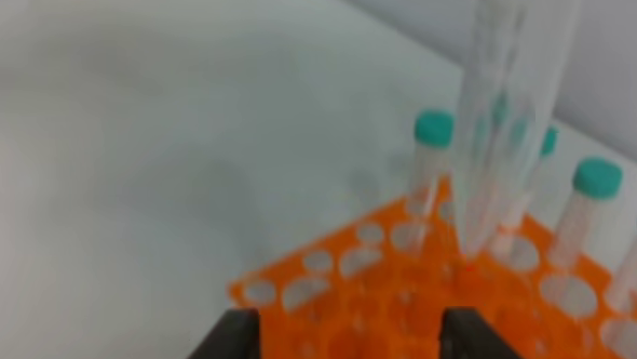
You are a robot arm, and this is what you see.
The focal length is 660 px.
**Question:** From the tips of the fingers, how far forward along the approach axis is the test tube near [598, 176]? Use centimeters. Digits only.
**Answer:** 18.8

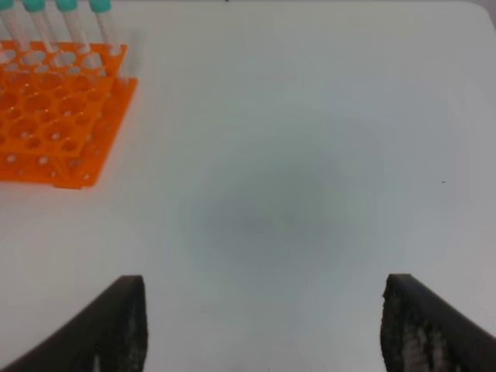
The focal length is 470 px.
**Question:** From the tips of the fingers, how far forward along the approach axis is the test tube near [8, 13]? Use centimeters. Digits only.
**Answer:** 19.1

